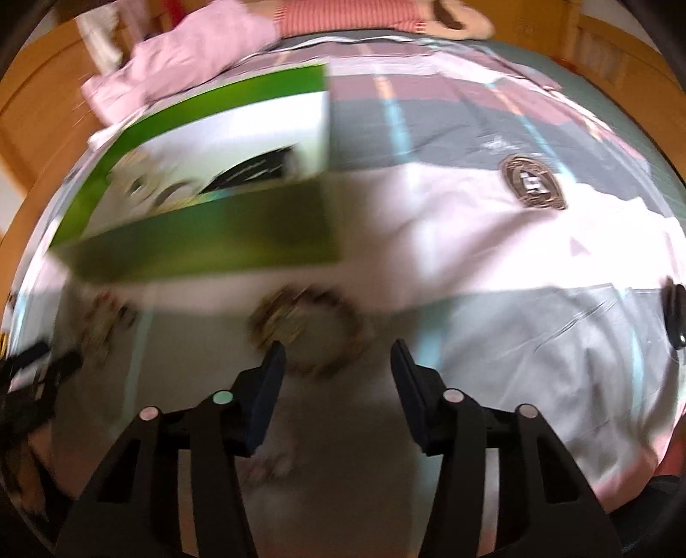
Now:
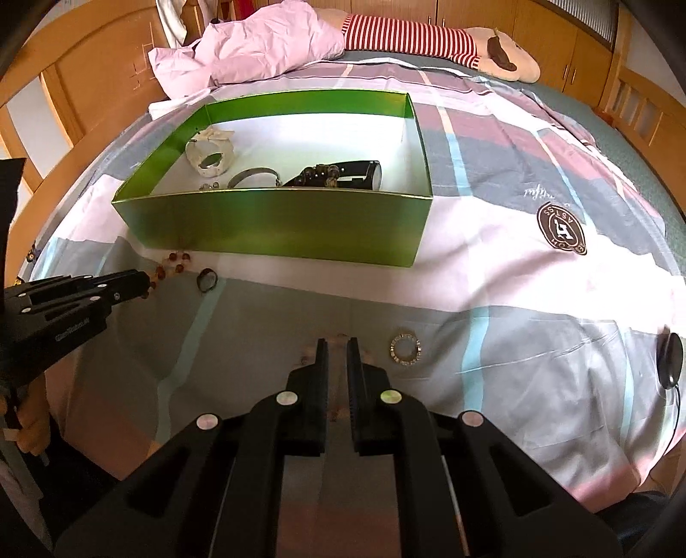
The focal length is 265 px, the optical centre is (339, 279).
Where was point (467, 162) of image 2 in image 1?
[410, 125]
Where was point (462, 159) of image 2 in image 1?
[403, 123]
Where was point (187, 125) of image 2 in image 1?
[112, 153]
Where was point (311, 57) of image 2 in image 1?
[245, 52]
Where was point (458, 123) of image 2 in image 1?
[398, 87]
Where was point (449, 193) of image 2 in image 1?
[388, 163]
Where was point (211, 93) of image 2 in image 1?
[145, 112]
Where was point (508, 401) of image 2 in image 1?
hidden
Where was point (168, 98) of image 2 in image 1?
[106, 125]
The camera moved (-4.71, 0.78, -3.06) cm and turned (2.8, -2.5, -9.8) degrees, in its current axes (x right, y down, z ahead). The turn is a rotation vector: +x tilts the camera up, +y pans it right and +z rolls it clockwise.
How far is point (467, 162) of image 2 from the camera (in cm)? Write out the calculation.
In image 1: (410, 125)
Lens distortion: too large to triangulate
Estimated depth ≈ 27.9 cm
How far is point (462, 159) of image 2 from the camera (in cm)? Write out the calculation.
In image 1: (403, 123)
Lens distortion: too large to triangulate
Estimated depth ≈ 28.1 cm
